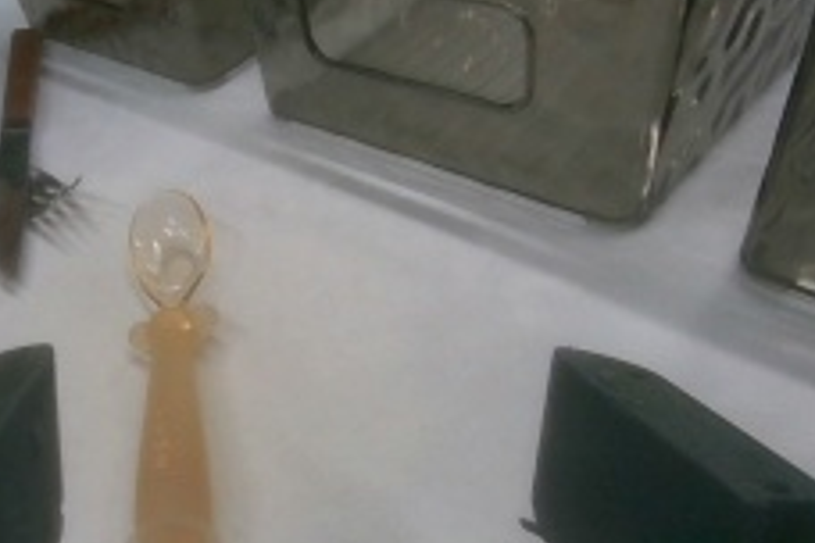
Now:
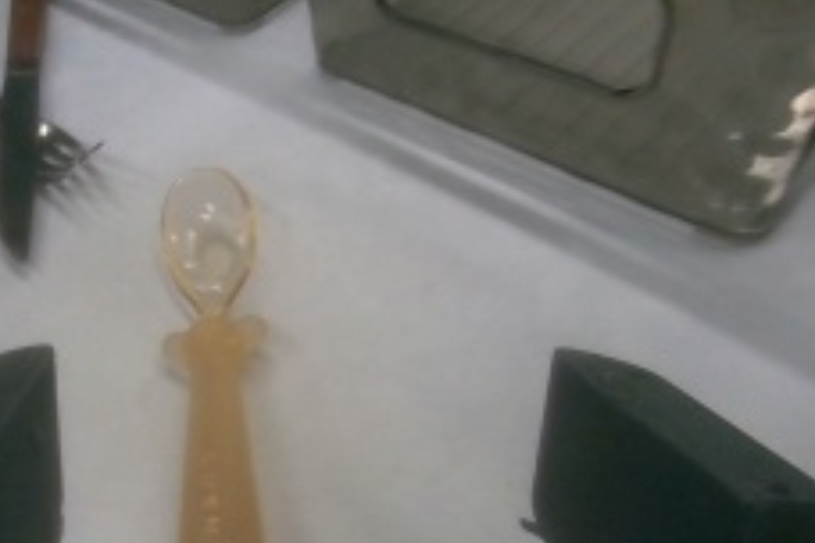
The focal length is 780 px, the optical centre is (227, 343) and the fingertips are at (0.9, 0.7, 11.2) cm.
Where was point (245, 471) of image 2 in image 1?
[195, 428]
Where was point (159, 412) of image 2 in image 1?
[125, 390]
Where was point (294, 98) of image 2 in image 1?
[250, 138]
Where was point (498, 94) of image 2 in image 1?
[420, 124]
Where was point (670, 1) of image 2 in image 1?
[531, 28]
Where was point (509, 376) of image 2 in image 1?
[429, 344]
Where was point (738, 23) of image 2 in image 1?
[585, 42]
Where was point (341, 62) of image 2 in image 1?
[290, 107]
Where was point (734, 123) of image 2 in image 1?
[603, 129]
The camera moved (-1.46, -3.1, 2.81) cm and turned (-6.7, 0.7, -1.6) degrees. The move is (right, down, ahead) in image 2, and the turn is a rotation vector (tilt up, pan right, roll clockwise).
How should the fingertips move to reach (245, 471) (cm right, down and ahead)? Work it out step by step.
In image 1: (195, 428)
Lens distortion: small
Without the rotation = (195, 428) rotated by (6.7, -0.7, 1.6) degrees = (185, 335)
Parallax in y = 335 - 471 = -136 px
Pixels from centre = 335 - 343 = -8 px
Depth = (focal length · move down - pixels from centre · move ahead) / parallax = (780 · (-3.1) - (-8) · 2.81) / (-136) = (-2418 - (-22.48)) / (-136) = -2395.52 / (-136) = 17.6 cm
Right of the camera = (x - centre x) · depth / focal length = (245 - 227) · 17.6 / 780 = 0.4 cm
Down from the camera = (y - centre y) · depth / focal length = (471 - 343) · 17.6 / 780 = 2.9 cm
Offset = (right, down, depth) - fingertips = (0.4, 2.9, 17.6) - (0.9, 0.7, 11.2) = (-0.5, 2.2, 6.4) cm
If I closed now, would that point be between the fingertips? no
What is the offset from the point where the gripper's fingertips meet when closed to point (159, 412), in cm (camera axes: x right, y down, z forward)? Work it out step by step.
In image 1: (125, 390)
Lens distortion: small
Without the rotation = (125, 390) rotated by (6.7, -0.7, 1.6) degrees = (115, 296)
Parallax in y = 296 - 412 = -116 px
Pixels from centre = 296 - 343 = -47 px
Depth = (focal length · move down - pixels from centre · move ahead) / parallax = (780 · (-3.1) - (-47) · 2.81) / (-116) = (-2418 - (-132.07)) / (-116) = -2285.93 / (-116) = 19.7 cm
Right of the camera = (x - centre x) · depth / focal length = (159 - 227) · 19.7 / 780 = -1.7 cm
Down from the camera = (y - centre y) · depth / focal length = (412 - 343) · 19.7 / 780 = 1.7 cm
Offset = (right, down, depth) - fingertips = (-1.7, 1.7, 19.7) - (0.9, 0.7, 11.2) = (-2.6, 1.0, 8.5) cm
If I closed now, would that point be between the fingertips? no
